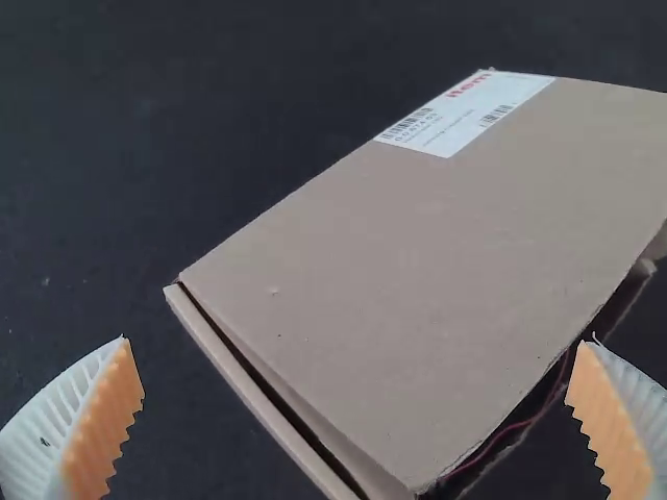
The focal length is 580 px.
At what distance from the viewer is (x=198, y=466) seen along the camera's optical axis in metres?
0.26

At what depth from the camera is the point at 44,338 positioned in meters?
0.26

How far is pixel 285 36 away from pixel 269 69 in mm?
30

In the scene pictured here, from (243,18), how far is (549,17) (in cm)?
24.5

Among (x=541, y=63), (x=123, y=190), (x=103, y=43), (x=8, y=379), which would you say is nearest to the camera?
(x=8, y=379)

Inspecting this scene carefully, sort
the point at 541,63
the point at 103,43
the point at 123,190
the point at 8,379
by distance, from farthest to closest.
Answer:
1. the point at 541,63
2. the point at 103,43
3. the point at 123,190
4. the point at 8,379

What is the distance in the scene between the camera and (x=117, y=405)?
0.11 m

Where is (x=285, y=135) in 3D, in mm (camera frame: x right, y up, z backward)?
(-43, 72, -323)

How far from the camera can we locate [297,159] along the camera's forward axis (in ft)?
1.05

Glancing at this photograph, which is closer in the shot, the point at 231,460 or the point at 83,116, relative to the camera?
the point at 231,460

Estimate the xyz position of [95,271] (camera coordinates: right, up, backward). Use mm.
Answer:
(-140, -6, -276)

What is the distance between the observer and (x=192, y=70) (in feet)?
1.07

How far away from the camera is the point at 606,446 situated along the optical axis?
0.10 meters

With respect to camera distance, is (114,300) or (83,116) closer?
(114,300)

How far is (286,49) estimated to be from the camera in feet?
1.13

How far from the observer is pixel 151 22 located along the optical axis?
1.088 ft

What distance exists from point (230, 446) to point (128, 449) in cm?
5.4

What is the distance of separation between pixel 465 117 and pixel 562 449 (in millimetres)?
197

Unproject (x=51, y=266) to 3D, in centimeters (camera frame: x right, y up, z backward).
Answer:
(-16.7, -0.3, -27.1)

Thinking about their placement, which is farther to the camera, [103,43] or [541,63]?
[541,63]

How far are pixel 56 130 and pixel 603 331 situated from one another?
1.179ft

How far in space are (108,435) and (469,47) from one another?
0.35 meters

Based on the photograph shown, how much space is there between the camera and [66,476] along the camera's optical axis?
8.2cm
